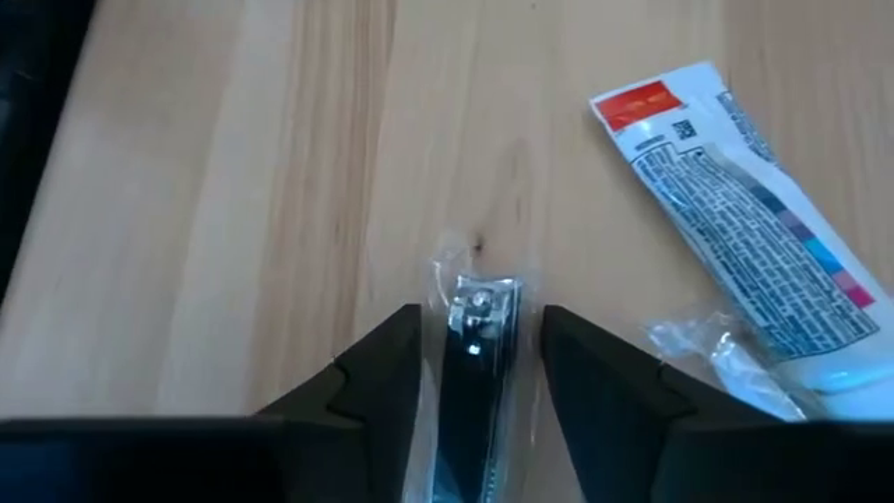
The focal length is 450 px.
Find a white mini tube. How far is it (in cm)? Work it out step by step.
Position in the image: (808, 295)
Edges: (715, 277), (813, 206)
Size in pixels = √((813 - 715)² + (277 - 206)²) = 121 px
Real size ≈ 2.6 cm
Depth = focal length · real size / size in pixels = 450 · 2.6 / 121 = 9.7 cm
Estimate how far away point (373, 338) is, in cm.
8.5
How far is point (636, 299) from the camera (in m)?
0.104
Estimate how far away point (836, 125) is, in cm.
11.2
